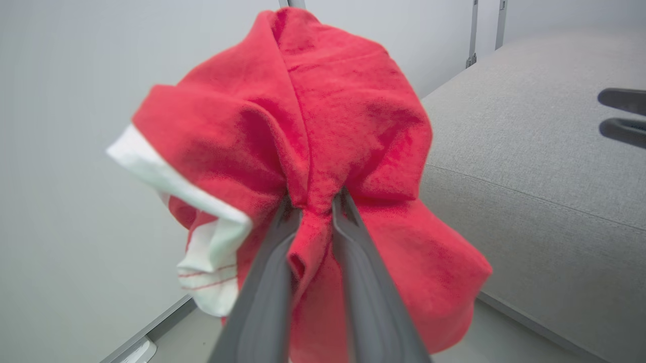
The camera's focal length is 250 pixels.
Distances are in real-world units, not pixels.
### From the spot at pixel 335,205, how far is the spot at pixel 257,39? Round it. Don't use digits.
seven centimetres

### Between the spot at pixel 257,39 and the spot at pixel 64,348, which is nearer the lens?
the spot at pixel 257,39

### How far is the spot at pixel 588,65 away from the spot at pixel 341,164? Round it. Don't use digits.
seventy-five centimetres

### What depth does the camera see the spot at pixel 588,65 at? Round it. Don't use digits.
fifty-one centimetres

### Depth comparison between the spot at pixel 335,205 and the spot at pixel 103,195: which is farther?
the spot at pixel 103,195

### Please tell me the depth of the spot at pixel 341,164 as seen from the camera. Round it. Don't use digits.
nine centimetres

